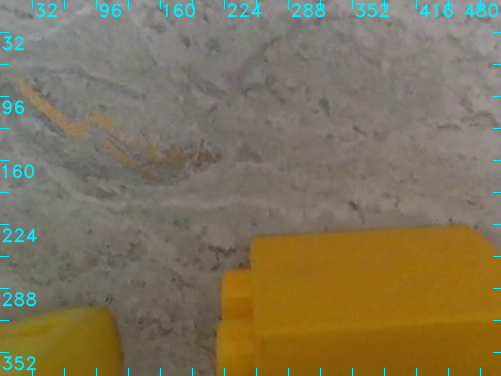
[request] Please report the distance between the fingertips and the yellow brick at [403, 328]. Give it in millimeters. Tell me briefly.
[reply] It's 34 mm.
